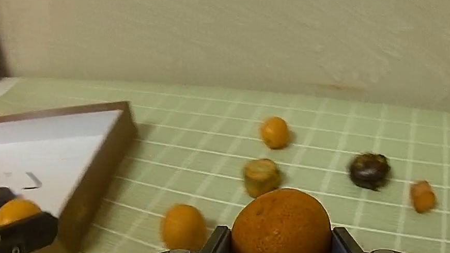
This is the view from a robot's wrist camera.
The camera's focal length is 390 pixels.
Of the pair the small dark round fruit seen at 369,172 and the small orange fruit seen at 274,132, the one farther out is the small orange fruit.
